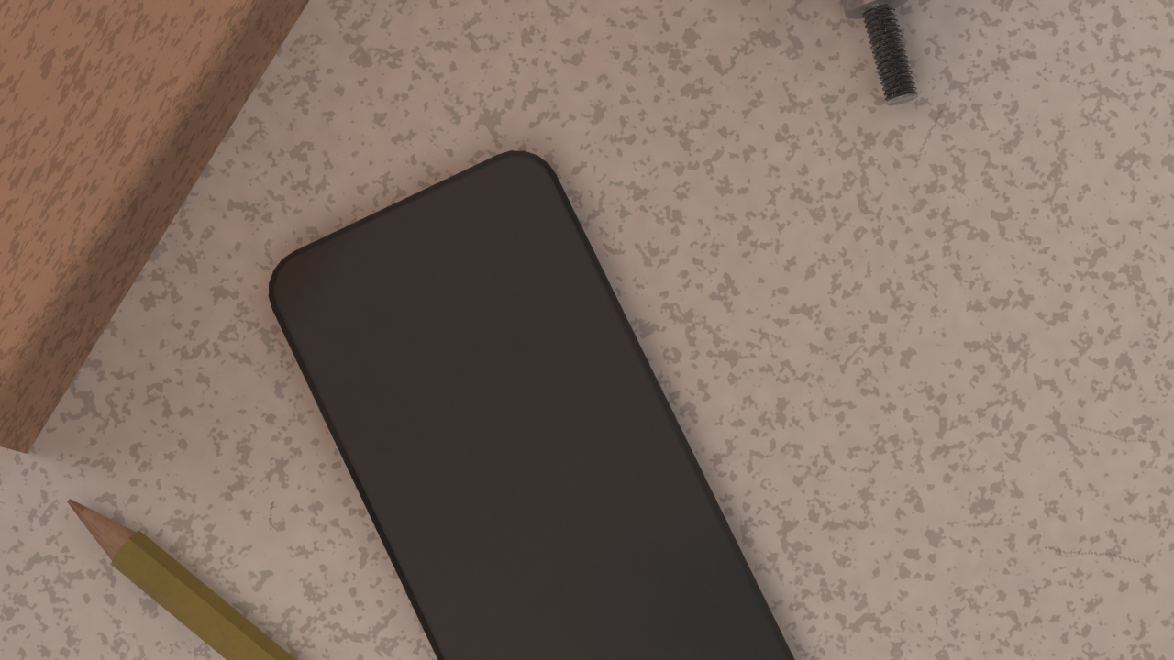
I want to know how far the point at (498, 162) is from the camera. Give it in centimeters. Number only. 51.4
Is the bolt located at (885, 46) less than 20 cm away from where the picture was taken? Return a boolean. false
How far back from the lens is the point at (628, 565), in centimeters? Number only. 50.3
